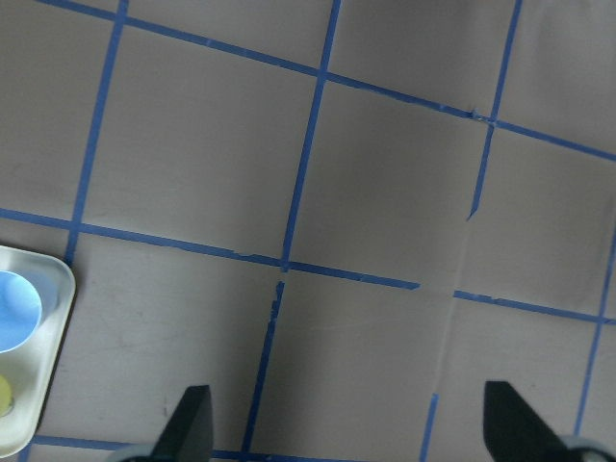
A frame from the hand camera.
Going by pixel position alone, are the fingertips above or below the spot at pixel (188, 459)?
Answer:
above
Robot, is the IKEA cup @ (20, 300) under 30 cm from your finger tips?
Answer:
no
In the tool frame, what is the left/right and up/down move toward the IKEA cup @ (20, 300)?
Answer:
left: 31.2 cm, down: 4.4 cm
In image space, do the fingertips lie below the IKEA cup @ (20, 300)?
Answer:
yes
